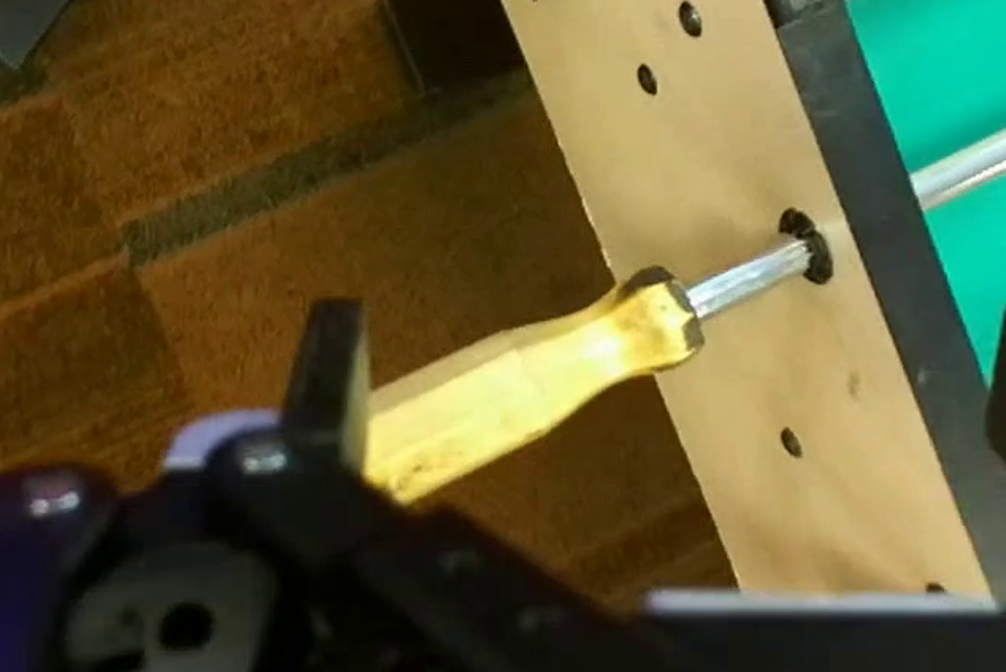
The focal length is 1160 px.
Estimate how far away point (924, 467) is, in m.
0.398
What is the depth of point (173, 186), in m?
1.230
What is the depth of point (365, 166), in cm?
126.6
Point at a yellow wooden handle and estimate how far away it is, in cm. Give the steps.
Location: (487, 396)
Endpoints: (502, 334), (547, 430)
Size in the image = √((547 - 502)² + (430 - 334)²) = 106 px
True size ≈ 3.4 cm
Depth = focal length × true size / size in the image = 1160 × 3.4 / 106 = 37.2 cm
